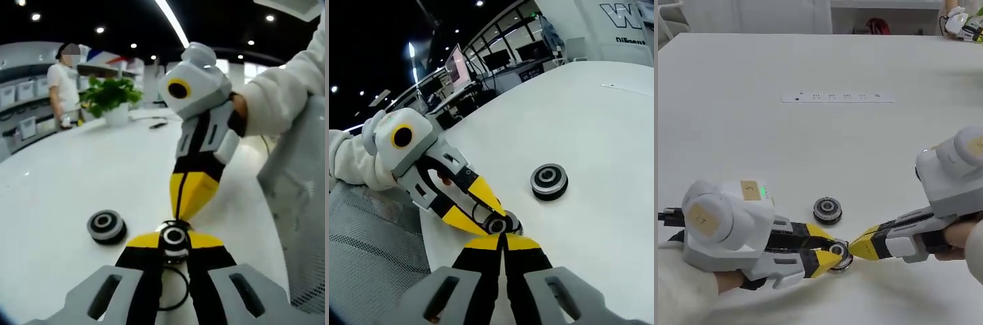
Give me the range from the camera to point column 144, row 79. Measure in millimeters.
4355
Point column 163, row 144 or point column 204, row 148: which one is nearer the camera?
point column 204, row 148
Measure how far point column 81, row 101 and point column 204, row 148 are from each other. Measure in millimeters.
762
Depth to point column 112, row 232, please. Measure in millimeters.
126
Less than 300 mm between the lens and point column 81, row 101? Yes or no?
No.
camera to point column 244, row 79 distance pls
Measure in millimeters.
3632
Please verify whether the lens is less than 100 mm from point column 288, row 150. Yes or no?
No.
